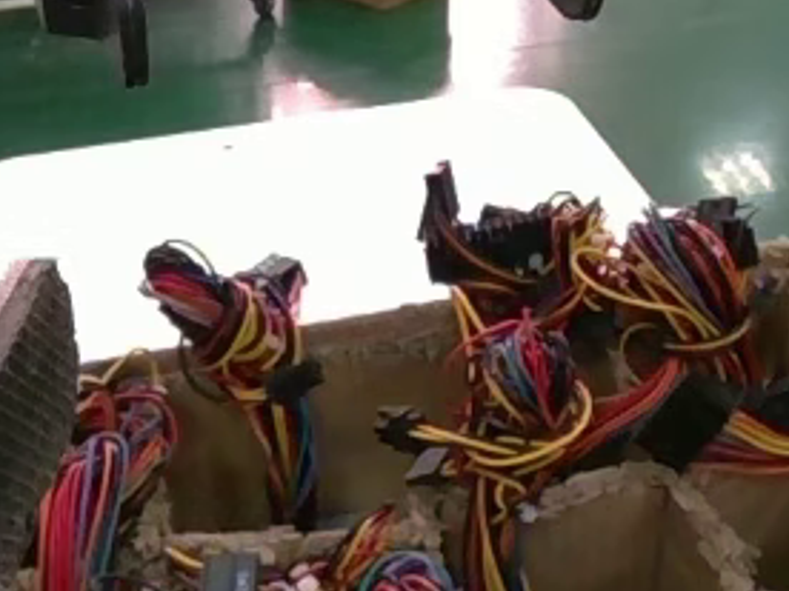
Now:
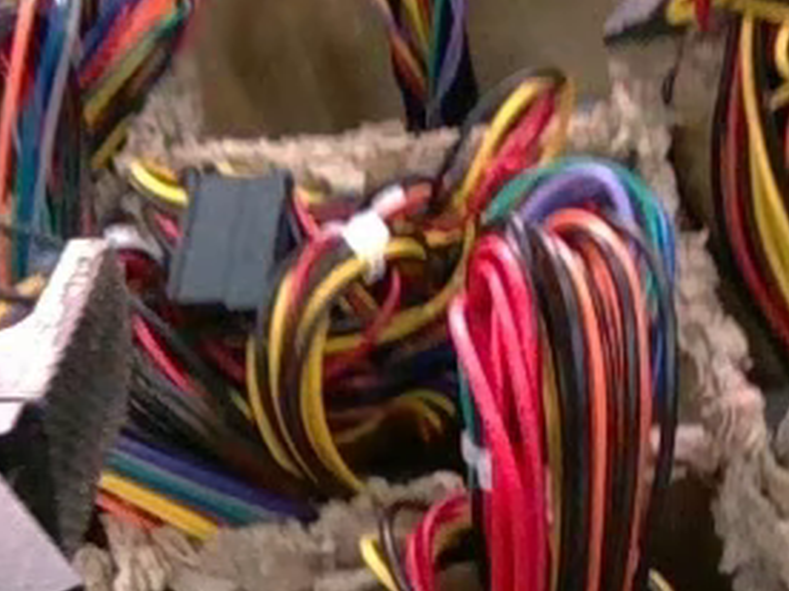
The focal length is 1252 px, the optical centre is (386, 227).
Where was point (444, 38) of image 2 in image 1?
[303, 472]
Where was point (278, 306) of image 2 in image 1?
out of view
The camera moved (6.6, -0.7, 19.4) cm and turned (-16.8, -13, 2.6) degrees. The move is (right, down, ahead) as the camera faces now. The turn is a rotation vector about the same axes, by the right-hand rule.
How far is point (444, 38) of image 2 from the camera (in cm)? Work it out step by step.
Same point in image 1: (303, 472)
Lens distortion: small
Corrected for the turn = (303, 472) rotated by (16.8, 13, -2.6) degrees = (593, 98)
Disparity in x = 593 - 444 = 149 px
Pixels from centre = 593 - 386 = 207 px
Depth = (focal length * move right - pixels from centre * move ahead) / disparity = (1252 * 6.6 - 207 * 19.4) / 149 = (8263.2 - 4015.8) / 149 = 4247.4 / 149 = 28.5 cm
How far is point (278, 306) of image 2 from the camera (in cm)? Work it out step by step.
Same point in image 1: out of view, so can't triangulate
Depth ≈ 18.1 cm
